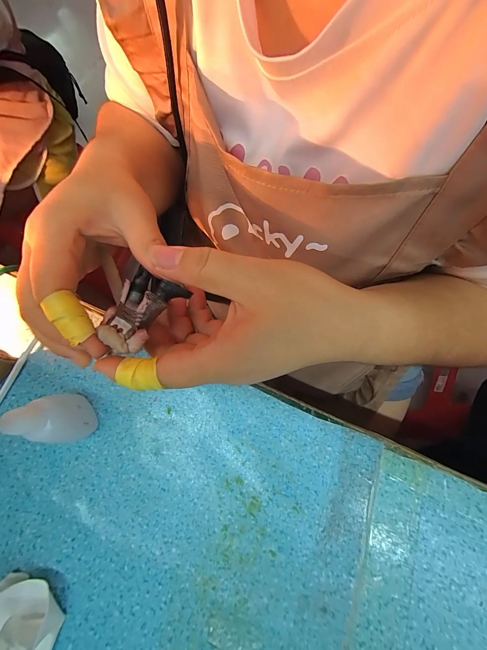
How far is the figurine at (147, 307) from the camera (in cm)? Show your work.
Endpoints: (179, 284), (111, 354)
True size ≈ 5.5 cm
Apparent size = √((179 − 111)² + (354 − 284)²) = 98 px
Focal length ≈ 260 px
Distance from the camera = focal length × true size / apparent size = 260 × 5.5 / 98 = 14.6 cm
